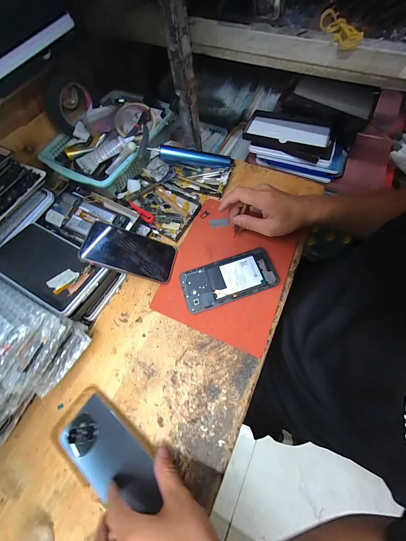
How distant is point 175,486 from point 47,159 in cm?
56.5

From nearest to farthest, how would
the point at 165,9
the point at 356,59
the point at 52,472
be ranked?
1. the point at 356,59
2. the point at 165,9
3. the point at 52,472

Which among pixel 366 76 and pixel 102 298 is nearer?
pixel 366 76

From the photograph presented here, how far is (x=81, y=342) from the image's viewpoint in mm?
348

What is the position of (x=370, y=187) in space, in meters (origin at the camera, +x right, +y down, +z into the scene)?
(0.377, -0.189, 0.461)

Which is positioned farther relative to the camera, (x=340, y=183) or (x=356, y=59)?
(x=340, y=183)

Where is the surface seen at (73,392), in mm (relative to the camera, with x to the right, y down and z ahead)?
(-196, 182, 359)

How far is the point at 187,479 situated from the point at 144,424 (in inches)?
3.36

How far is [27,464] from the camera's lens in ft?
1.098

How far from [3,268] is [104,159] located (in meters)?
0.274

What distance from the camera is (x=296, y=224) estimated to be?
0.332 metres

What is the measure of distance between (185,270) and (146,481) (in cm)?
28.7

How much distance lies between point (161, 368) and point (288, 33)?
502 mm

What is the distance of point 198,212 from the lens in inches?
17.58

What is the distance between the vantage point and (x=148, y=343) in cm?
37.5

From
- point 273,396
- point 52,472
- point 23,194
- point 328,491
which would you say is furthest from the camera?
point 328,491

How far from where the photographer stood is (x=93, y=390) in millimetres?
355

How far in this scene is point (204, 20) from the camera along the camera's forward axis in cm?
28.3

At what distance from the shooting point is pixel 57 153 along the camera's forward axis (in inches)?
18.16

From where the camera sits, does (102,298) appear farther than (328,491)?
No

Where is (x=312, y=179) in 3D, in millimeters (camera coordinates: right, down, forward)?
(247, -208, 465)

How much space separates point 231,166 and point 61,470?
1.871 feet

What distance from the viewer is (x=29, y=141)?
42.0cm
